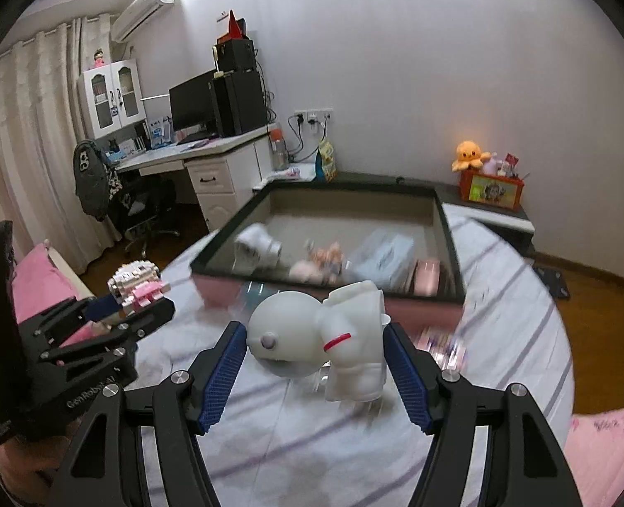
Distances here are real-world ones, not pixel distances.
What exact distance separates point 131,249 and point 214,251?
217.0cm

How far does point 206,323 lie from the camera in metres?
0.26

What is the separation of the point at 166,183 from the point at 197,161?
0.83 meters

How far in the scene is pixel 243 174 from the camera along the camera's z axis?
127.0 cm

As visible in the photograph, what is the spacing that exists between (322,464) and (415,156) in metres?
1.44

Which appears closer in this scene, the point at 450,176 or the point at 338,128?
the point at 450,176

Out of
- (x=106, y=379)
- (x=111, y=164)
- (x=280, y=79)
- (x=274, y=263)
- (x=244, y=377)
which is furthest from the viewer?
(x=111, y=164)

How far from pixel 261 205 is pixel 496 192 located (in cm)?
115.1

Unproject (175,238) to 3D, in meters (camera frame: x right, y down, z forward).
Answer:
(-1.118, -0.130, 1.891)

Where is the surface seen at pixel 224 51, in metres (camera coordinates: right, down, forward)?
(-0.469, -1.093, 0.999)

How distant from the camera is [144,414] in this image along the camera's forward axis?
0.180 feet

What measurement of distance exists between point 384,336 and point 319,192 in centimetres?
34.5

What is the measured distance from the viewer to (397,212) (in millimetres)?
388

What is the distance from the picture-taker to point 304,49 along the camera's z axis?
3.640 feet

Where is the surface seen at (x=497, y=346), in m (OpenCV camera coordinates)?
(0.181, 0.089, 0.188)

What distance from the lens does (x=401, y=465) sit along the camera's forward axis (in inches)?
5.00

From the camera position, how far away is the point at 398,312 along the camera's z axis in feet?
0.69

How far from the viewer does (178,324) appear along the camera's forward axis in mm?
259

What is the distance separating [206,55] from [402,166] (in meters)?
1.56

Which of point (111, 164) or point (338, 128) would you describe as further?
point (111, 164)

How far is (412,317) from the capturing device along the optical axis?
0.21m

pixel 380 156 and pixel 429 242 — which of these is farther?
pixel 380 156

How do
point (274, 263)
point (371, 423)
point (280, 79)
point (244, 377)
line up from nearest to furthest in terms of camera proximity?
1. point (371, 423)
2. point (244, 377)
3. point (274, 263)
4. point (280, 79)
